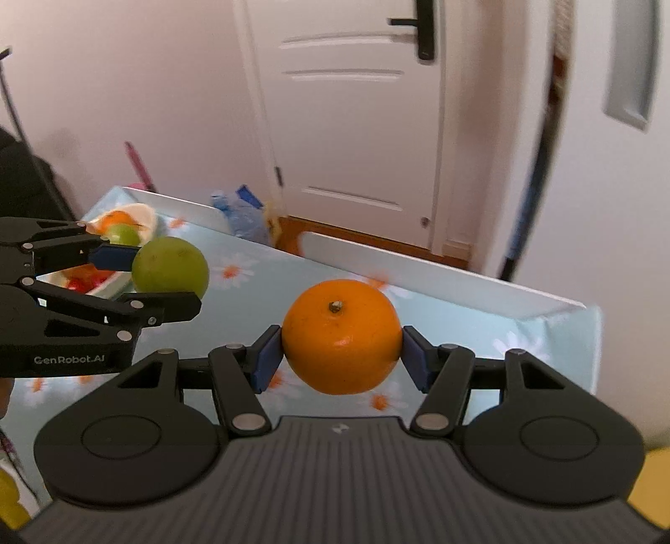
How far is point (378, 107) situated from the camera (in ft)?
3.345

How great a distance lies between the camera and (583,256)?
0.779ft

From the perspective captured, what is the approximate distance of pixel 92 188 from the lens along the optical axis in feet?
2.337

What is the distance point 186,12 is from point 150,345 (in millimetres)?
1142

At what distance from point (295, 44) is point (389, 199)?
2.430ft

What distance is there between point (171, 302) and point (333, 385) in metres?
0.095

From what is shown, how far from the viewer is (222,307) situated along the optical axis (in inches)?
11.14

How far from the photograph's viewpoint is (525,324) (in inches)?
8.97

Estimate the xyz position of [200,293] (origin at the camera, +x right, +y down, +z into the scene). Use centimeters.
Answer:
(-8.4, 2.0, 17.6)

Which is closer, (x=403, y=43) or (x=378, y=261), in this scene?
(x=378, y=261)

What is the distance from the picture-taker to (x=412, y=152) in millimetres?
1086

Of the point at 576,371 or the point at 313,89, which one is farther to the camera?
the point at 313,89

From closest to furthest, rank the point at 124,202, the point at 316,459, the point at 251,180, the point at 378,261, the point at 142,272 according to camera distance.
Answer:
the point at 316,459, the point at 142,272, the point at 378,261, the point at 124,202, the point at 251,180

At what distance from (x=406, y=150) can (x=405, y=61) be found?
340 millimetres

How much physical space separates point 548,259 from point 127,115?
3.613 ft

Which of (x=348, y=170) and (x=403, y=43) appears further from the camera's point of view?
(x=348, y=170)

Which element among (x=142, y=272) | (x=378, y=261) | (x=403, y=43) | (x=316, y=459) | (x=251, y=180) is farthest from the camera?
(x=251, y=180)

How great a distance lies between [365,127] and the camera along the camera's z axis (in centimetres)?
109.9

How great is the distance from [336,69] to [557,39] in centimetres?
100.7

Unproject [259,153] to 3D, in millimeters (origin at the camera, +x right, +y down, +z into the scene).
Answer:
(-376, -503, 1392)

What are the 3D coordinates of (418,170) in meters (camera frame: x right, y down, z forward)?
(0.302, -0.339, 1.124)

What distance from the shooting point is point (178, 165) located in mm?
1008

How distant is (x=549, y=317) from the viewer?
213 millimetres
